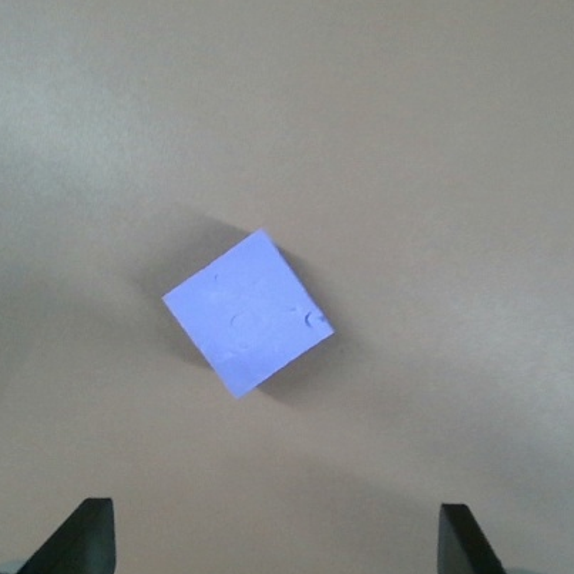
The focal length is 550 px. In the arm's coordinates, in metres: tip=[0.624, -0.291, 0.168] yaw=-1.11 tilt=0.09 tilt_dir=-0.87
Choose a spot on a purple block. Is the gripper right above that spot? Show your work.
Purple block: pixel (245, 309)
Where the gripper would land: (271, 406)
Offset right in the image: about -0.012 m
Offset up in the image: about 0.062 m
Image right, in the arm's axes = (cos(yaw), sin(yaw)) = (cos(-1.11), sin(-1.11)) = (0.445, -0.896)
Image up, in the arm's axes = (-sin(yaw), cos(yaw)) = (0.896, 0.445)
Move = offset right * image right + offset up * image up = -0.012 * (0.445, -0.896) + 0.062 * (0.896, 0.445) = (0.050, 0.038) m
Target = tip + move = (0.624, -0.291) + (0.050, 0.038) = (0.674, -0.253) m
Distance to move = sqrt(0.050^2 + 0.038^2) = 0.063 m
Lined up (within 0.02 m)? 0.063 >= 0.02, so no
